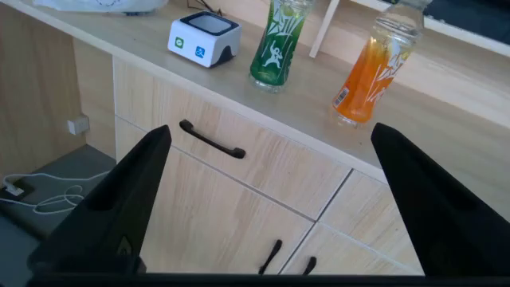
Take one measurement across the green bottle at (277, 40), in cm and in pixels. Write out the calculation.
True span: about 5.2 cm
Edge pixels: (262, 35), (294, 47)
Apparent span = sqrt((294 - 262)^2 + (47 - 35)^2) = 34 px
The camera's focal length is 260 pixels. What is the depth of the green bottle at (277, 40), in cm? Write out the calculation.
Depth = focal length * true span / apparent span = 260 * 5.2 / 34 = 39.8 cm
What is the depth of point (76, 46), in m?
1.122
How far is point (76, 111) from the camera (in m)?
1.292
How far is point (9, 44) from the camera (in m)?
0.931
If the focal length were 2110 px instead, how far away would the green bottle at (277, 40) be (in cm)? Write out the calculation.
Depth = focal length * true span / apparent span = 2110 * 5.2 / 34 = 322.7 cm
